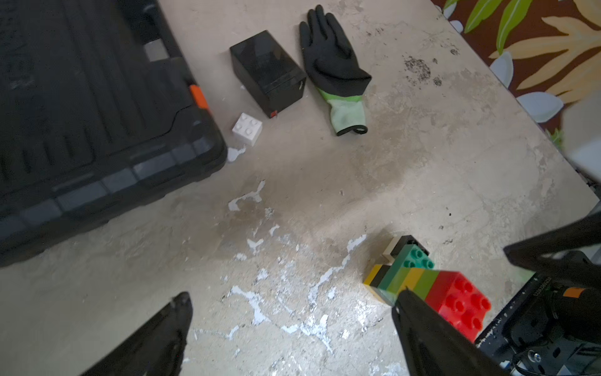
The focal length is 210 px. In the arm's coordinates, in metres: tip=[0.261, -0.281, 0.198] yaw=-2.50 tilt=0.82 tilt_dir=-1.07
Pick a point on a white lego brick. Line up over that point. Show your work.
White lego brick: pixel (247, 129)
Going straight down, the gripper lands at: (277, 278)
Offset right in the picture ≈ -0.050 m
Offset up in the picture ≈ 0.184 m
Picture right, in the arm's axes = (cos(yaw), sin(yaw)) = (cos(-2.50), sin(-2.50)) = (-0.801, -0.598)
Picture up, in the arm's axes = (-sin(yaw), cos(yaw)) = (0.598, -0.801)
Move = offset right × picture right + offset up × picture up = -0.050 × (-0.801, -0.598) + 0.184 × (0.598, -0.801) = (0.150, -0.117) m
Target = tip + move = (0.261, -0.281) + (0.150, -0.117) = (0.411, -0.398) m
Distance to move = √(0.150² + (-0.117)²) = 0.190 m
Lined up already (within 0.02 m)? 0.190 ≥ 0.02, so no
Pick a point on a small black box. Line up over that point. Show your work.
Small black box: pixel (272, 77)
Going straight down, the gripper lands at: (277, 278)
Offset right in the picture ≈ -0.018 m
Offset up in the picture ≈ 0.250 m
Picture right, in the arm's axes = (cos(yaw), sin(yaw)) = (cos(-2.50), sin(-2.50)) = (-0.801, -0.598)
Picture up, in the arm's axes = (-sin(yaw), cos(yaw)) = (0.598, -0.801)
Move = offset right × picture right + offset up × picture up = -0.018 × (-0.801, -0.598) + 0.250 × (0.598, -0.801) = (0.164, -0.189) m
Target = tip + move = (0.261, -0.281) + (0.164, -0.189) = (0.425, -0.470) m
Distance to move = √(0.164² + (-0.189)²) = 0.250 m
Lined up already (within 0.02 m)? 0.250 ≥ 0.02, so no
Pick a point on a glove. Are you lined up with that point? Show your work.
Glove: pixel (341, 80)
Going straight down, the gripper lands at: (277, 278)
Offset right in the picture ≈ 0.096 m
Offset up in the picture ≈ 0.291 m
Picture right, in the arm's axes = (cos(yaw), sin(yaw)) = (cos(-2.50), sin(-2.50)) = (-0.801, -0.598)
Picture up, in the arm's axes = (-sin(yaw), cos(yaw)) = (0.598, -0.801)
Move = offset right × picture right + offset up × picture up = 0.096 × (-0.801, -0.598) + 0.291 × (0.598, -0.801) = (0.097, -0.290) m
Target = tip + move = (0.261, -0.281) + (0.097, -0.290) = (0.358, -0.571) m
Distance to move = √(0.097² + (-0.290)²) = 0.306 m
Lined up (within 0.02 m)? 0.306 ≥ 0.02, so no
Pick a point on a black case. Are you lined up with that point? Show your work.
Black case: pixel (109, 136)
Going straight down, the gripper lands at: (277, 278)
Offset right in the picture ≈ -0.177 m
Offset up in the picture ≈ 0.130 m
Picture right, in the arm's axes = (cos(yaw), sin(yaw)) = (cos(-2.50), sin(-2.50)) = (-0.801, -0.598)
Picture up, in the arm's axes = (-sin(yaw), cos(yaw)) = (0.598, -0.801)
Move = offset right × picture right + offset up × picture up = -0.177 × (-0.801, -0.598) + 0.130 × (0.598, -0.801) = (0.220, 0.002) m
Target = tip + move = (0.261, -0.281) + (0.220, 0.002) = (0.481, -0.279) m
Distance to move = √(0.220² + 0.002²) = 0.220 m
Lined up (within 0.02 m)? 0.220 ≥ 0.02, so no
